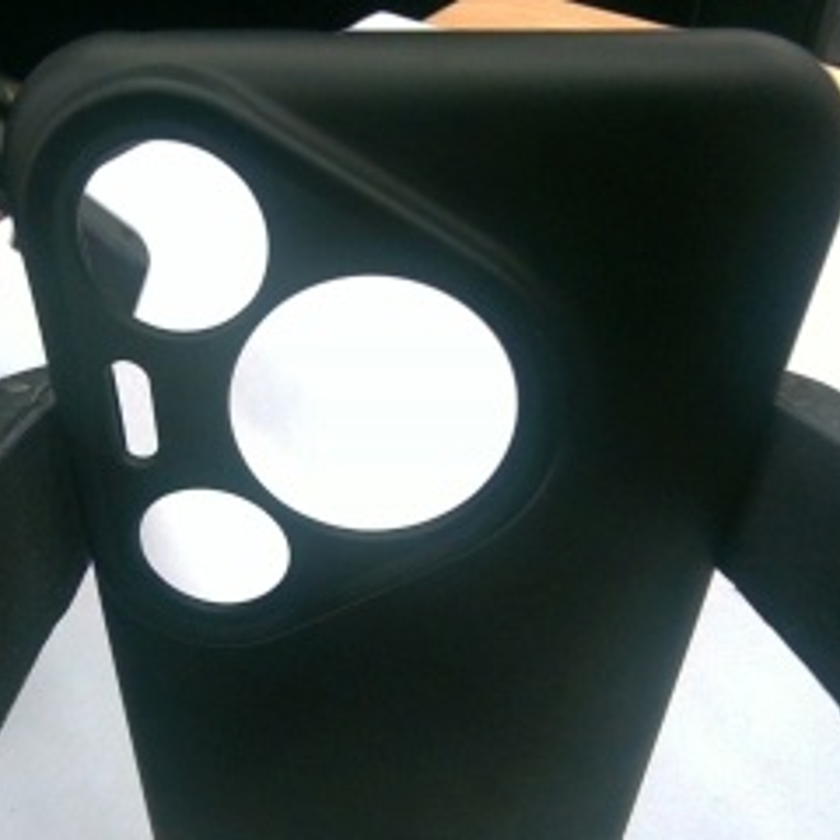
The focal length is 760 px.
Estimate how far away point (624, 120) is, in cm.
6.9
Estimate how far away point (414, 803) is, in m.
0.105
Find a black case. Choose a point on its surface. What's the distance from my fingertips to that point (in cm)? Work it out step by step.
Where the fingertips would meet: at (398, 464), depth ≈ 11.2 cm
Black case: at (593, 180), depth ≈ 7.1 cm
Forward = object depth − fingertip depth = 7.1 − 11.2 = -4.1 cm
Right of the fingertips ≈ 1.5 cm
Down from the fingertips ≈ -2.9 cm
Total distance = √(forward² + right² + down²) = √((-4.1)² + 1.5² + (-2.9)²) = 5.2 cm
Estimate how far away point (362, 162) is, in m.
0.071
